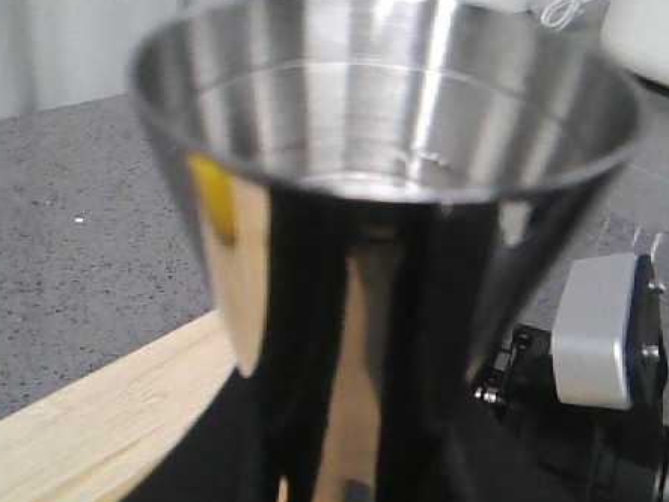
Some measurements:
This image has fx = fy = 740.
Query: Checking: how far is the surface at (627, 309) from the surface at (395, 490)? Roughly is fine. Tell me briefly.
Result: 19 cm or so.
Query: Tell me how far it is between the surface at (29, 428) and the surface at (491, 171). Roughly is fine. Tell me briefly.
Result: approx 29 cm
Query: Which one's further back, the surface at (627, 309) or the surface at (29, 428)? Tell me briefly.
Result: The farther one is the surface at (29, 428).
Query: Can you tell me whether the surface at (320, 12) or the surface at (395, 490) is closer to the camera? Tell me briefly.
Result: It looks like the surface at (395, 490) is nearer.
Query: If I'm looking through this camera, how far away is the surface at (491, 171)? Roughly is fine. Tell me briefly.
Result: I'd estimate 11 cm.
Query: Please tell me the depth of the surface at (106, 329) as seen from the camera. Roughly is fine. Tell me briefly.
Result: It's roughly 42 cm from the lens.
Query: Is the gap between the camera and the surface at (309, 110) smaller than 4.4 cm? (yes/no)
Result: No.
